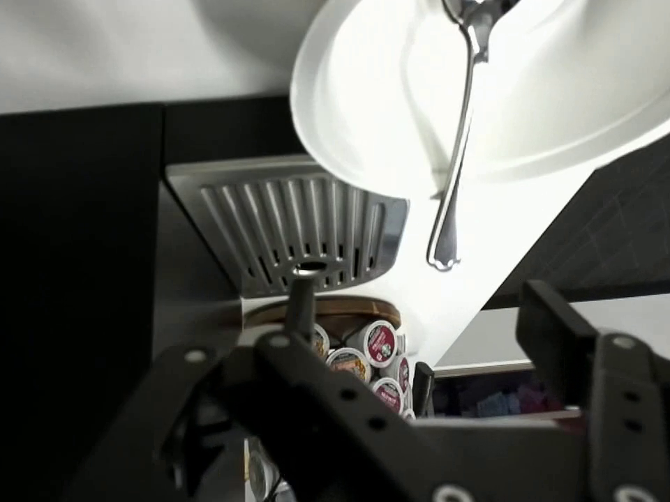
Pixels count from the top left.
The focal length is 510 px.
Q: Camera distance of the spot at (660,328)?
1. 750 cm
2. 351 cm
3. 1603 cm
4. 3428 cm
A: 2. 351 cm
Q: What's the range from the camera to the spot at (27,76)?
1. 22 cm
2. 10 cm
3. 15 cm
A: 1. 22 cm
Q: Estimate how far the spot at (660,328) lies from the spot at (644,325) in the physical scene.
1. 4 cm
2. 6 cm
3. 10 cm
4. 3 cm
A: 3. 10 cm
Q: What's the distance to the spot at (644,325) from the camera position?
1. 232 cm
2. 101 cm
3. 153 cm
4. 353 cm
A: 4. 353 cm
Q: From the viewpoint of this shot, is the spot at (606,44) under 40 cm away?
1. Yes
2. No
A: 1. Yes
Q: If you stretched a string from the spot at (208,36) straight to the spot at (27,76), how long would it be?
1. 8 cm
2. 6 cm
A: 1. 8 cm
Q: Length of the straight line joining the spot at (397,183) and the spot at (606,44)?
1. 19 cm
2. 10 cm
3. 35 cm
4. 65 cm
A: 2. 10 cm
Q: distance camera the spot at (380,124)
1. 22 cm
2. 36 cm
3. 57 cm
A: 1. 22 cm
